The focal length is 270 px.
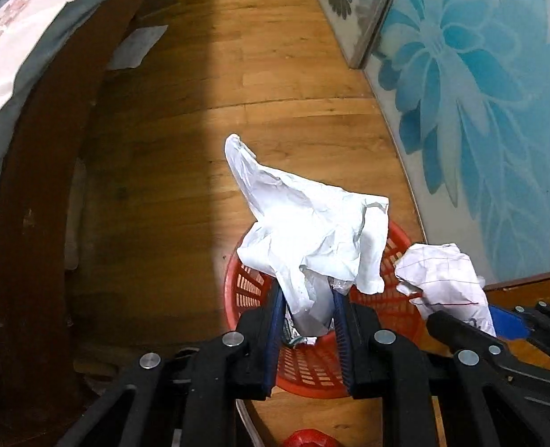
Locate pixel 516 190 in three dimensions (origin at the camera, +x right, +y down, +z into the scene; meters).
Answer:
(0.369, -0.051, 0.297)

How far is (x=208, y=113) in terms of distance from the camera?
68.1 cm

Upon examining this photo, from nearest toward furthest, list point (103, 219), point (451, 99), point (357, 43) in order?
point (451, 99) → point (103, 219) → point (357, 43)

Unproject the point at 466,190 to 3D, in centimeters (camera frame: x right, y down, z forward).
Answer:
(35.8, -6.4, 42.0)

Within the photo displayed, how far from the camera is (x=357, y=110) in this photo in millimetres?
702

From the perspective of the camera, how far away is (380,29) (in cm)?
58.1

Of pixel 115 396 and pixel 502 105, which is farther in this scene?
pixel 502 105

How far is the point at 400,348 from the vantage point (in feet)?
0.218

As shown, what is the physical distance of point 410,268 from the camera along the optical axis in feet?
0.482

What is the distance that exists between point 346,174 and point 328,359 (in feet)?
1.395

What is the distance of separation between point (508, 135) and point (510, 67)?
0.112m

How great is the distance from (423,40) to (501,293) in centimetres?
54.3

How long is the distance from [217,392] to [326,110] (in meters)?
0.745

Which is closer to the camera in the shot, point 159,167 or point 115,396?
point 115,396

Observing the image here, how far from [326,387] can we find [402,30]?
29.35 inches

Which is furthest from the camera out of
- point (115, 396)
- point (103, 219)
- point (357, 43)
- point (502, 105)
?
point (357, 43)

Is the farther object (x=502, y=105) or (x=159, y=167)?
(x=159, y=167)

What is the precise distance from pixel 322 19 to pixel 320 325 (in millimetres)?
1134

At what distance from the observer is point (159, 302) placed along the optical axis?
1.772 ft

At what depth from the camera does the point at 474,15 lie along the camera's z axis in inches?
10.59

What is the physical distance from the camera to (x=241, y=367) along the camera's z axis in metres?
0.071

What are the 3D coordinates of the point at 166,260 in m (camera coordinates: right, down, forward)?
(-0.241, 0.081, 0.567)

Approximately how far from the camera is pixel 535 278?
0.882 ft
